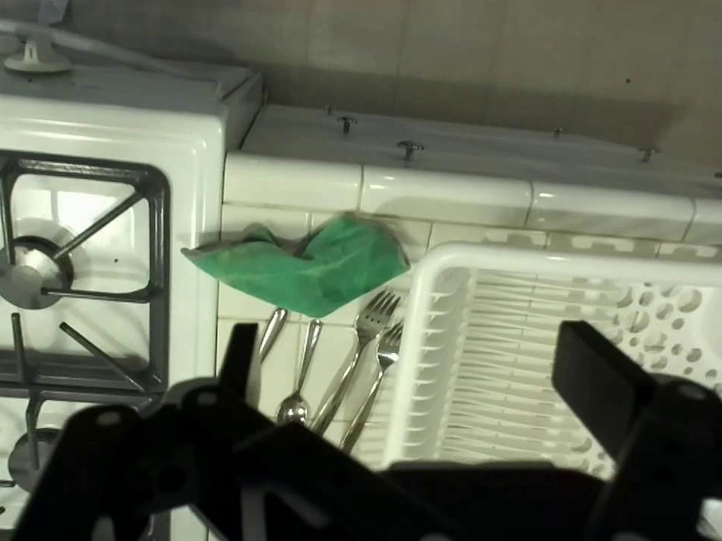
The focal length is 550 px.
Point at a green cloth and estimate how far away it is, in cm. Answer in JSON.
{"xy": [311, 270], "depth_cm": 47.6}
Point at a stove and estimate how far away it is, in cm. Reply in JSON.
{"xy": [192, 226], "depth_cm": 49.6}
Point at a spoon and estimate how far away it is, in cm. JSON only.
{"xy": [295, 408], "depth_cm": 56.1}
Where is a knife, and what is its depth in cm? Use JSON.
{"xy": [271, 334], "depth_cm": 53.5}
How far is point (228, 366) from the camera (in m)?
0.131
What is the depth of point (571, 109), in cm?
125.1
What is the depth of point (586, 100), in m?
1.244
